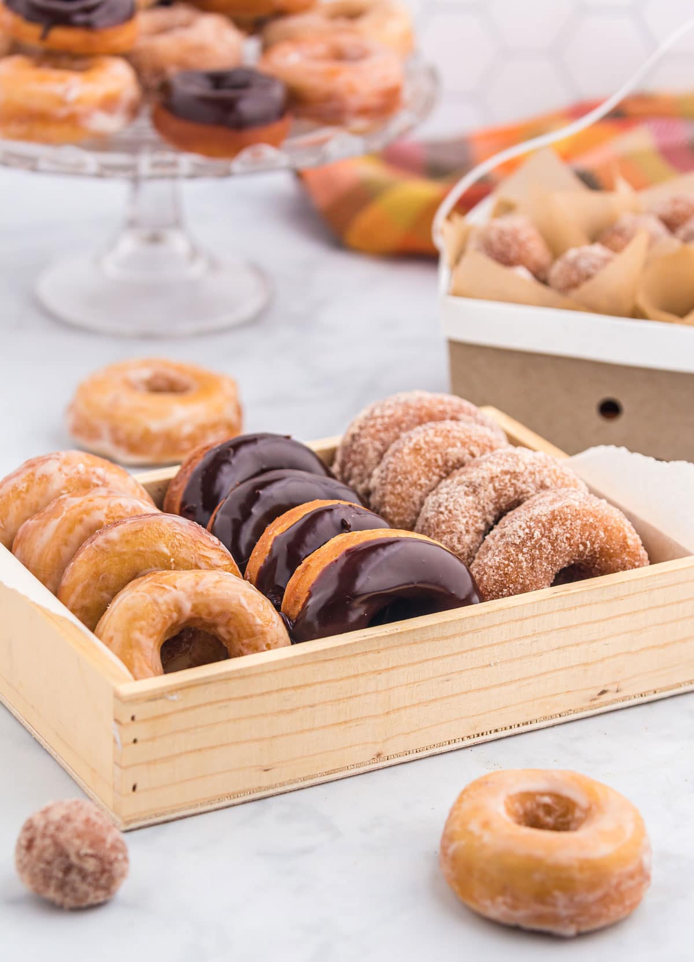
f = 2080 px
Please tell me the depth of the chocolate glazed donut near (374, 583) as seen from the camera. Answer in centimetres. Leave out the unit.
92.0
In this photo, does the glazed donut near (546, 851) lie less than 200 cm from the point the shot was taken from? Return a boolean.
true
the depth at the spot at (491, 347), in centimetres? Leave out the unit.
128.6
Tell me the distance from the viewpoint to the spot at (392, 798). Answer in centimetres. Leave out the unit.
93.2
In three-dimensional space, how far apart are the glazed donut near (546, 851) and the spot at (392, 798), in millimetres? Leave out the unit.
119
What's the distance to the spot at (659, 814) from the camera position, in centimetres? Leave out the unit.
93.2
